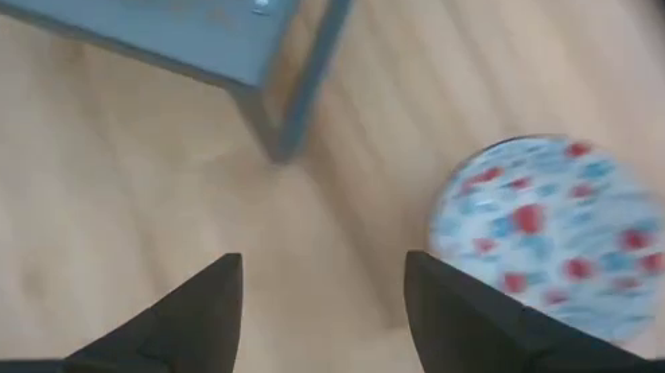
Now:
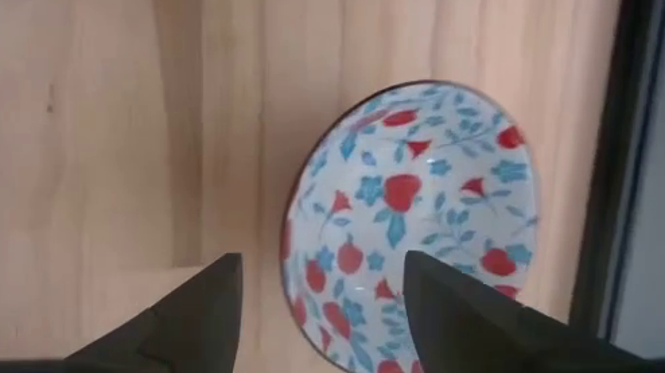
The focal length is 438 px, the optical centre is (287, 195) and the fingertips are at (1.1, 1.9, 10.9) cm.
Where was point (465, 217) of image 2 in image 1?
[590, 220]
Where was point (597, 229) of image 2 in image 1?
out of view
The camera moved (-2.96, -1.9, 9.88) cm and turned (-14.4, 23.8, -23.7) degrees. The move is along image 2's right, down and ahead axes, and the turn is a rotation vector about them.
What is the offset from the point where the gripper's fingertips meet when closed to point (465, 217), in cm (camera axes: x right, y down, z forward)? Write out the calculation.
Same point in image 1: (590, 220)
Lens distortion: small
Without the rotation = (590, 220) rotated by (14.4, -23.8, 23.7) degrees = (365, 182)
Parallax in x = 365 - 465 = -100 px
Pixels from centre = 365 - 287 = 78 px
Depth = (focal length × move right - pixels from centre × move ahead) / parallax = (438 × (-2.96) - 78 × 9.88) / (-100) = (-1296.48 - 770.64) / (-100) = -2067.12 / (-100) = 20.7 cm
Right of the camera = (x - centre x) × depth / focal length = (465 - 287) × 20.7 / 438 = 8.4 cm
Down from the camera = (y - centre y) × depth / focal length = (217 - 195) × 20.7 / 438 = 1.0 cm
Offset = (right, down, depth) - fingertips = (8.4, 1.0, 20.7) - (1.1, 1.9, 10.9) = (7.3, -0.9, 9.8) cm
Would closing now pinch that exact spot? no
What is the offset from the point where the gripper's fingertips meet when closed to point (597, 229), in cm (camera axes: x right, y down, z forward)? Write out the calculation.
Same point in image 1: out of view, so can't triangulate
Depth ≈ 27.6 cm
Right of the camera ≈ 19.8 cm
Down from the camera ≈ 2.1 cm
Offset = (right, down, depth) - fingertips = (19.8, 2.1, 27.6) - (1.1, 1.9, 10.9) = (18.7, 0.2, 16.7) cm
Would closing now pinch that exact spot? no
